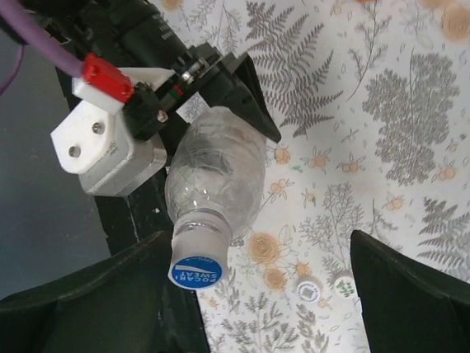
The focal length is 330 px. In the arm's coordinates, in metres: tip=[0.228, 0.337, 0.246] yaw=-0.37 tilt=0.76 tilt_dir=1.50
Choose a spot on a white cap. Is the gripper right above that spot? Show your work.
White cap: at (201, 242)
Where the gripper would land: (318, 182)
Gap right in the image ≈ -0.029 m
Gap up in the image ≈ -0.004 m
Image right, in the arm's axes = (cos(yaw), sin(yaw)) = (cos(-0.37), sin(-0.37)) = (0.932, -0.362)
Image up, in the arm's axes = (-sin(yaw), cos(yaw)) = (0.362, 0.932)
Move = gap right · image right + gap up · image up = -0.029 · (0.932, -0.362) + (-0.004) · (0.362, 0.932) = (-0.028, 0.007) m
Goal = tip + move = (0.228, 0.337) + (-0.028, 0.007) = (0.200, 0.344) m
Length of the move = √((-0.028)² + 0.007²) = 0.029 m
Lined up (within 0.02 m)? 0.029 ≥ 0.02, so no
